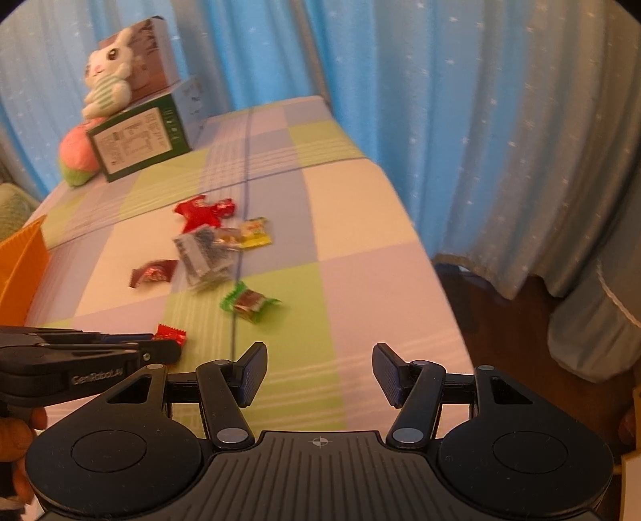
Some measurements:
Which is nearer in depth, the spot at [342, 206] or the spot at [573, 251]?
The spot at [342, 206].

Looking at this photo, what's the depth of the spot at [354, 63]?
24.5 inches.

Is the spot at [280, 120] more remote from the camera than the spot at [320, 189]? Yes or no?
Yes.

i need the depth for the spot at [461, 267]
46.1 inches.

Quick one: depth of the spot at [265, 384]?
7.9 inches.

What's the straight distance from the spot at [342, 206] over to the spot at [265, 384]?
8.0 inches.

